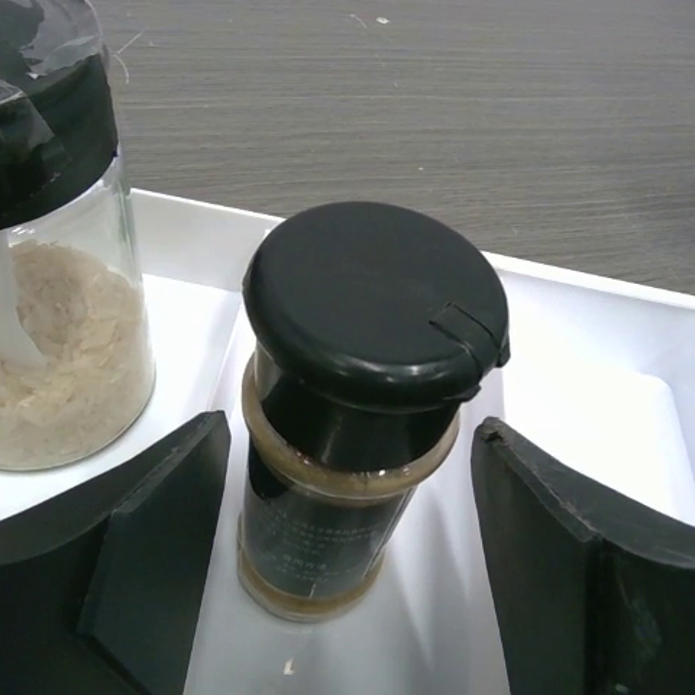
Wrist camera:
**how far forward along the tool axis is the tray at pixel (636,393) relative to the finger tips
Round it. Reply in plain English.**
It's 6 cm.

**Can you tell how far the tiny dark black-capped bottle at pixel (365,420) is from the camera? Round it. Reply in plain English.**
It's 9 cm away.

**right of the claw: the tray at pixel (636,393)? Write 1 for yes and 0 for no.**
1

